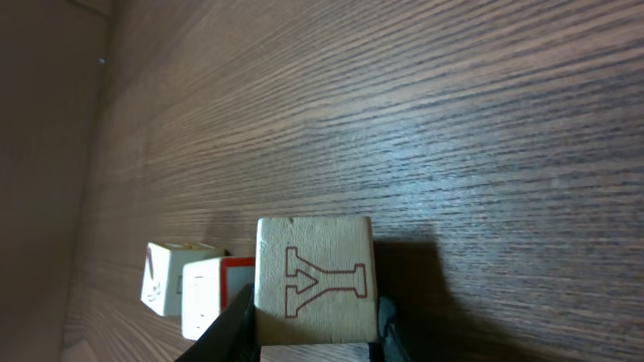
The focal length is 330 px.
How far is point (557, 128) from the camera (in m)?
0.08
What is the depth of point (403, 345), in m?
0.06
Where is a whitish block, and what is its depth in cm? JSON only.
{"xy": [168, 255], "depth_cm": 15.0}
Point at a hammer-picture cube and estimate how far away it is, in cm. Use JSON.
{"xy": [316, 296], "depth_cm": 8.0}
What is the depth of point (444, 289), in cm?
9.0
